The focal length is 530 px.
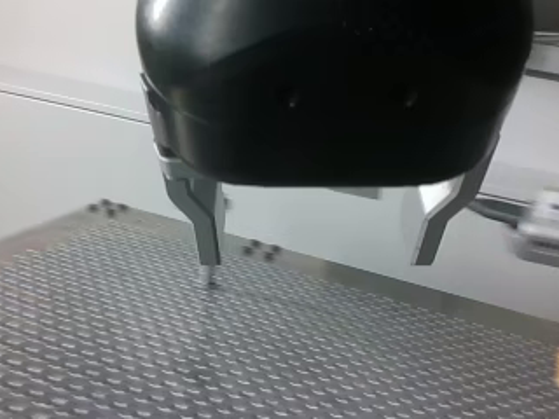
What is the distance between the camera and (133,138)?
1.276 metres

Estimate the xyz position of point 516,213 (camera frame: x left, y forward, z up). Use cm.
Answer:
(-11.8, 26.7, -0.2)

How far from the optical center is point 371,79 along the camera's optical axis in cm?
7.7

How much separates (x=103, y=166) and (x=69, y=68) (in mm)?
439

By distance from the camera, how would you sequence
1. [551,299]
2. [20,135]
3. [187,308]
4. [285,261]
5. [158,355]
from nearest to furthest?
[158,355] → [187,308] → [285,261] → [551,299] → [20,135]

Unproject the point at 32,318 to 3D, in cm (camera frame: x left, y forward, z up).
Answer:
(22.8, 48.7, -10.1)

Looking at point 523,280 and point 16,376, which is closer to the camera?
point 16,376

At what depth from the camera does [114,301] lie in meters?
0.534

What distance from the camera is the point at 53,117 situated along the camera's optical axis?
133.9 cm

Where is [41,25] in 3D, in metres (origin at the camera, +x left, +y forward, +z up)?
(0.697, 1.573, 0.539)

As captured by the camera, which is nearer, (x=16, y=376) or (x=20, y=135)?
(x=16, y=376)

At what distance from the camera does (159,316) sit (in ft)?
1.707

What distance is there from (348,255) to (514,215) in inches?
34.88

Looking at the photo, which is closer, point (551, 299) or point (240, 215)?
point (551, 299)

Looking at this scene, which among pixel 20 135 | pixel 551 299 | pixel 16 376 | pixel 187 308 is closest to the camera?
pixel 16 376

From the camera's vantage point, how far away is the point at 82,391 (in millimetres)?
405

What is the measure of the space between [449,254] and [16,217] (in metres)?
1.149

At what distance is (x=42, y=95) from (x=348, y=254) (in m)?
0.855

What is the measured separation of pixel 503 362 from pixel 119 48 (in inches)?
52.44

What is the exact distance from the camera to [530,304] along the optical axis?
3.373ft

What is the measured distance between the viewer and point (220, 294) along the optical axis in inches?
22.77

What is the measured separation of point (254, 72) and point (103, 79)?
159.8 cm

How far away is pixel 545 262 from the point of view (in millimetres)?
262
